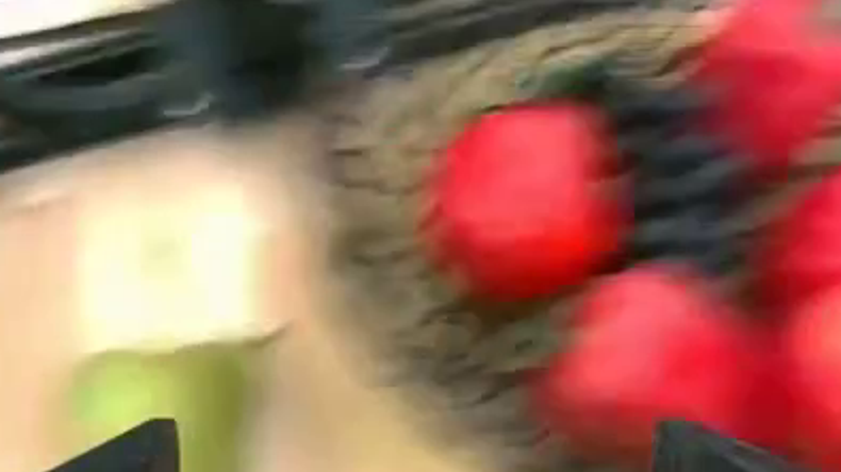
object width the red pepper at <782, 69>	0.064 m
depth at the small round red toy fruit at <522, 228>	0.267 m
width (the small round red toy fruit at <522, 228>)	0.080 m
